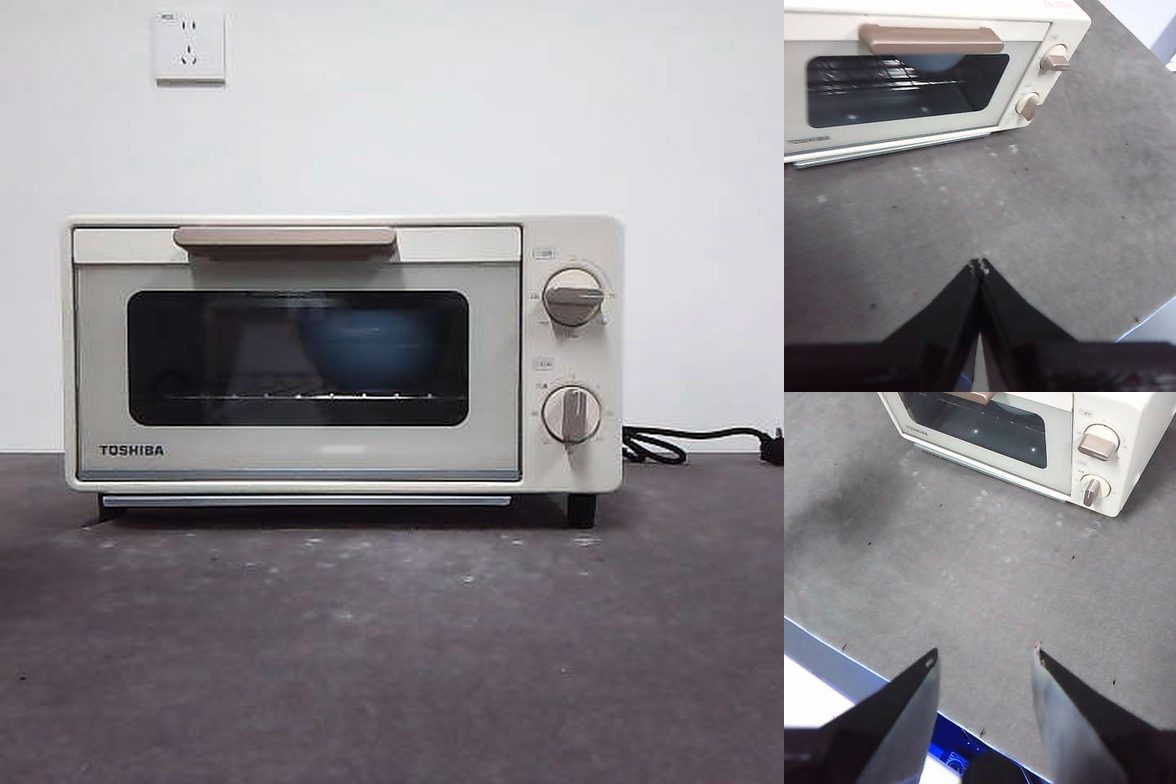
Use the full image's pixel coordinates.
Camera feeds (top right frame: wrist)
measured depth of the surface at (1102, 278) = 0.488 m.
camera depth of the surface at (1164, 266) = 0.539 m.
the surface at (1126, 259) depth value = 0.521 m.
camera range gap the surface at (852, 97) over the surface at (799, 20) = 0.091 m.
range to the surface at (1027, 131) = 0.610 m.
